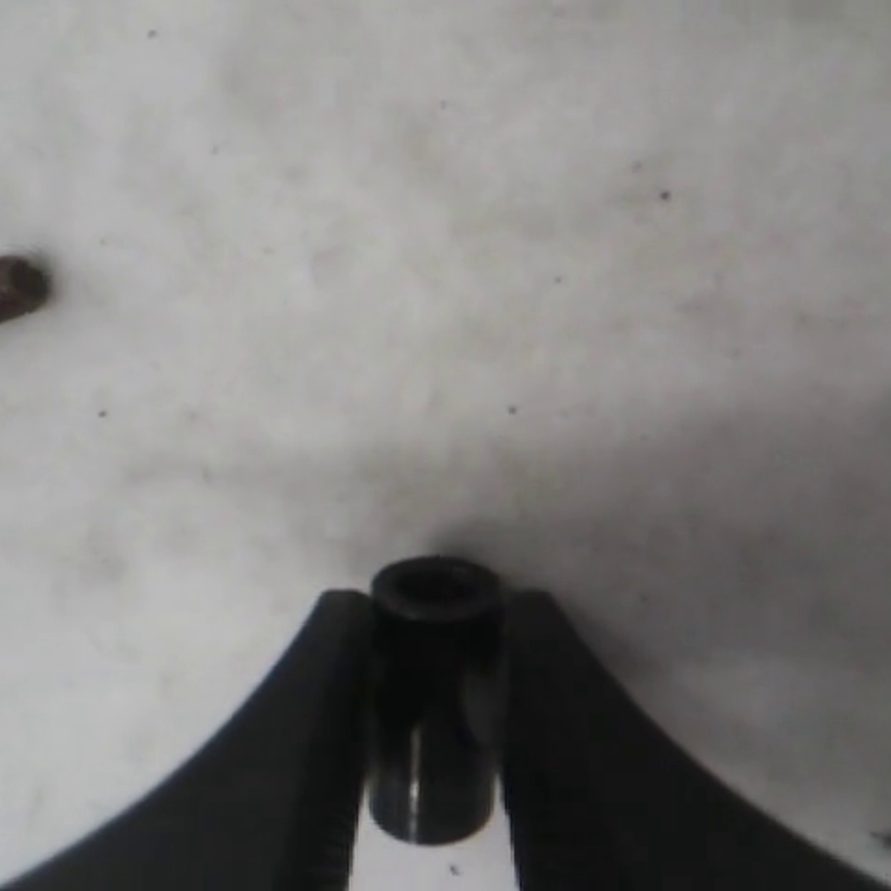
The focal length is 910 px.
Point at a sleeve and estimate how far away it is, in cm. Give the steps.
Location: (433, 706)
Edge pixels: (433, 845), (441, 558)
Span in pixels = √((441 - 433)² + (845 - 558)²) = 287 px
True span ≈ 3.4 cm
Depth = focal length · true span / span in pixels = 910 · 3.4 / 287 = 10.8 cm
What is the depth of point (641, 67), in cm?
9.7
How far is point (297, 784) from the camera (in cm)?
7.3
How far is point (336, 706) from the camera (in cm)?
8.8
